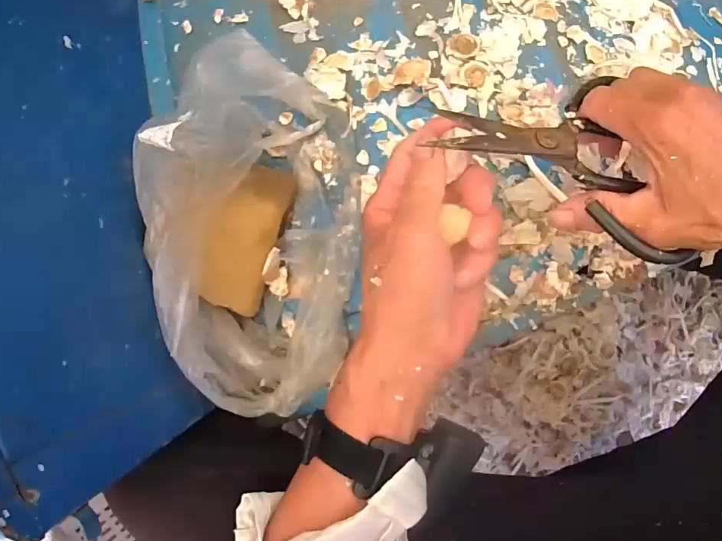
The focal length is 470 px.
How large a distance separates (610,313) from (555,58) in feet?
1.035

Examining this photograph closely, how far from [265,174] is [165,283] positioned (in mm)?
112

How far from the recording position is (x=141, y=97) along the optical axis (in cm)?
34.6

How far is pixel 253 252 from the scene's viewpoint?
30.8 centimetres

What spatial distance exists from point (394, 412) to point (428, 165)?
0.126m

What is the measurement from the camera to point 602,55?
307 millimetres

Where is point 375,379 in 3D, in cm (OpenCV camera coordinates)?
(0.6, 5.4, 22.7)

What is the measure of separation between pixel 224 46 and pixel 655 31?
33.4 centimetres

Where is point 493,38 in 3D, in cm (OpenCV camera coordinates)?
(9.6, -18.1, 32.0)

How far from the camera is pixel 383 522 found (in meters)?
0.220

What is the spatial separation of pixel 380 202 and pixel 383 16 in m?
0.187

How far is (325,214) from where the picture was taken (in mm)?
328

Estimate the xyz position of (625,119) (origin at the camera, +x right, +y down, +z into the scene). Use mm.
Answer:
(130, -76, 198)

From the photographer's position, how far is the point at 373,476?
22.4 centimetres

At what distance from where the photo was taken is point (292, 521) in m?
0.226

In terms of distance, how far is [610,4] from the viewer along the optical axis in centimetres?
30.4

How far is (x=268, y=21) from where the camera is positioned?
0.345 metres
